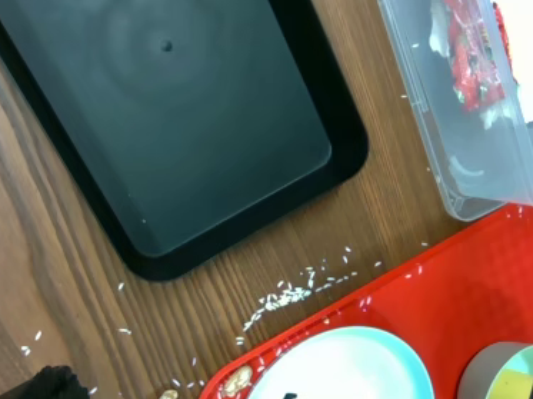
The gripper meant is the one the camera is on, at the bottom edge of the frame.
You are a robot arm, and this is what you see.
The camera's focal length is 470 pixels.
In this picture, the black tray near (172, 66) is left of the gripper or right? In this image, the black tray near (172, 66) sits on the gripper's left.
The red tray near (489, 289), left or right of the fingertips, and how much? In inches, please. Relative to the jaws, the side-to-side position of the red tray near (489, 289) is 7.0 in to the right.
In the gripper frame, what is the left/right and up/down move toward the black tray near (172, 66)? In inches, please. The sideways and vertical offset from the gripper's axis to the black tray near (172, 66) is 3.6 in to the left and 1.2 in up.
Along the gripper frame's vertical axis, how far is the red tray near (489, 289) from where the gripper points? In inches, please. The up/down offset of the red tray near (489, 289) from the tool axis, in gripper coordinates, is 7.1 in down.
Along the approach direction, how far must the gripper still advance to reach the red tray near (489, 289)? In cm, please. The along-axis distance from the fingertips to the red tray near (489, 289) works out to 30.7 cm.
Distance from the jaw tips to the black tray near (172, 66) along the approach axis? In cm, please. In the gripper's forward direction, the gap from the tips to the black tray near (172, 66) measures 26.1 cm.
